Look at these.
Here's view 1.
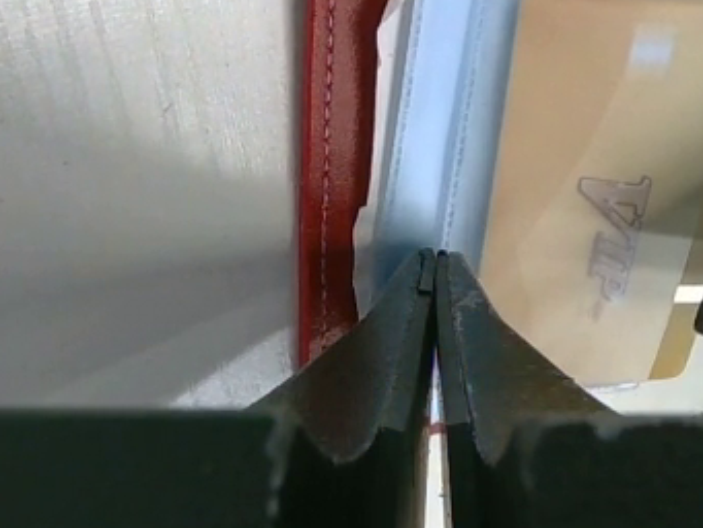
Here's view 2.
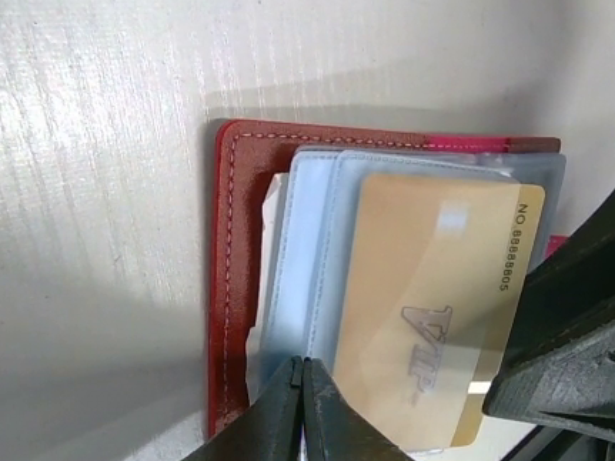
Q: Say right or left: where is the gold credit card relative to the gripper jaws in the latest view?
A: Right.
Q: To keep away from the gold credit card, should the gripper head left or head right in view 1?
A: Left.
